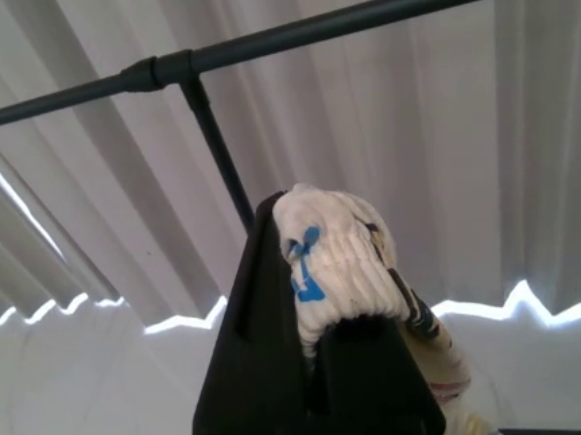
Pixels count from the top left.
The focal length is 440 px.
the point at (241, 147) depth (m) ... 1.1
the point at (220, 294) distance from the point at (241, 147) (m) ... 0.7
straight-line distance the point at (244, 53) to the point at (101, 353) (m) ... 1.5
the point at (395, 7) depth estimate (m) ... 0.4
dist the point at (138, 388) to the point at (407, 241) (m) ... 1.0
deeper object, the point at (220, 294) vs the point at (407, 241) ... point at (220, 294)
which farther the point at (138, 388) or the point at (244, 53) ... point at (138, 388)
